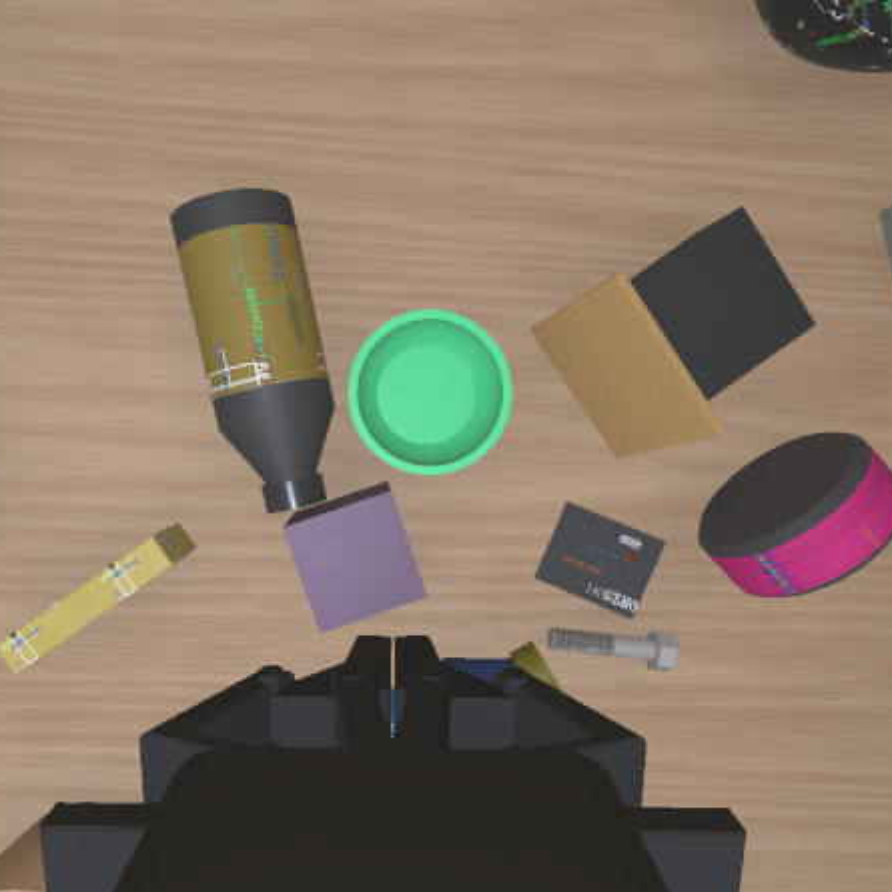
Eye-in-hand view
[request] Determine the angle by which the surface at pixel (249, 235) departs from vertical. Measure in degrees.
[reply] 72
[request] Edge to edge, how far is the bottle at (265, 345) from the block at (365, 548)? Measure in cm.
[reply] 0.4
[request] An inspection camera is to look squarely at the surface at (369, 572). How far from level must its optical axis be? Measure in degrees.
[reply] 90
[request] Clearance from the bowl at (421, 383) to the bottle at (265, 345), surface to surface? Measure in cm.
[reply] 0.7
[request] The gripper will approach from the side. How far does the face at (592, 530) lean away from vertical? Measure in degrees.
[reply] 79
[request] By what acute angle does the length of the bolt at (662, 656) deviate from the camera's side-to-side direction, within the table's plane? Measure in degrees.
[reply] 8
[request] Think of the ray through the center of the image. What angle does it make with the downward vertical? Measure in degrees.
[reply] 7
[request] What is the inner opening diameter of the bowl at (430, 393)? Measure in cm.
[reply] 7.2
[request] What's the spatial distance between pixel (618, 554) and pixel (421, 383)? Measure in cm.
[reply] 13.9
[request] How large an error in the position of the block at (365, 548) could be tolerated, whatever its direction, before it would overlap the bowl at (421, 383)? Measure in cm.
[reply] 0.9
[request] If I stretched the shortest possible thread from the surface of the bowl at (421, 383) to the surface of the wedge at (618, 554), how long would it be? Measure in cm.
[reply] 5.9
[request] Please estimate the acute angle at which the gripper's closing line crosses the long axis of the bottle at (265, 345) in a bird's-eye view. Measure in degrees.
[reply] 78
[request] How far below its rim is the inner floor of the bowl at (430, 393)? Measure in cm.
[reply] 2.1
